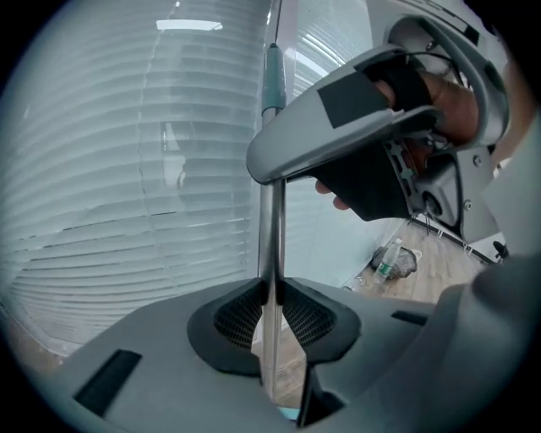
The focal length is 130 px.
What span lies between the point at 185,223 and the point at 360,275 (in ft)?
3.212

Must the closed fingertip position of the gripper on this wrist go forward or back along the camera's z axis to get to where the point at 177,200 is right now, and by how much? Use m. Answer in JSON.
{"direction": "forward", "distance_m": 0.030}

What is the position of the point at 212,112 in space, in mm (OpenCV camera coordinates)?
(-69, -123, 119)

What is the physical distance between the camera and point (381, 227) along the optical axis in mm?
725

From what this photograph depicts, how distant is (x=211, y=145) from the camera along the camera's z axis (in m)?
0.136

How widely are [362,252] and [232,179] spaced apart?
31.85 inches

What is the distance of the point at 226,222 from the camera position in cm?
18.9

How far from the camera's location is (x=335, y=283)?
23.50 inches

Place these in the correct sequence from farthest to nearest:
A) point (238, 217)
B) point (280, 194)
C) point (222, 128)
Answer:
1. point (238, 217)
2. point (222, 128)
3. point (280, 194)

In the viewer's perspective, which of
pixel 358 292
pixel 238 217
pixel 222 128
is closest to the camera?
pixel 222 128

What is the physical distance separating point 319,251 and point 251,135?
1.191 ft

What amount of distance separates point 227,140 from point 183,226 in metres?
0.128

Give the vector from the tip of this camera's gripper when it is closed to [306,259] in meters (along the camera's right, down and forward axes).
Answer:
(0.094, 0.074, 0.246)

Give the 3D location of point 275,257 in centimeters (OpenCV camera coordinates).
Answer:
(0.3, 3.4, 10.1)

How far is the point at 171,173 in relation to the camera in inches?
4.89

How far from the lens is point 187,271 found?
0.182 m

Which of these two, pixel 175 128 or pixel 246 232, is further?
pixel 246 232

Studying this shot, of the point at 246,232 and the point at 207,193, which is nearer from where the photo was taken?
the point at 207,193

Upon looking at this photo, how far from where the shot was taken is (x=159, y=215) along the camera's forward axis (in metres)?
0.133

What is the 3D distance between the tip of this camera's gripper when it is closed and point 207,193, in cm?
13.3

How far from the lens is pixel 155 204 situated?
0.126 metres

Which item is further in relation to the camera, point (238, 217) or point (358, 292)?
point (358, 292)

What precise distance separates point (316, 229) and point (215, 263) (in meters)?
0.250

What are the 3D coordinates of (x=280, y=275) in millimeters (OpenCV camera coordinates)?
(7, 50, 101)

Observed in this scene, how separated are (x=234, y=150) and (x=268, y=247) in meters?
0.130

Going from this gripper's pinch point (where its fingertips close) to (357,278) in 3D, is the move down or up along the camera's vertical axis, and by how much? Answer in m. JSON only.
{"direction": "down", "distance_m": 0.329}

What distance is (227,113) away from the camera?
0.419ft
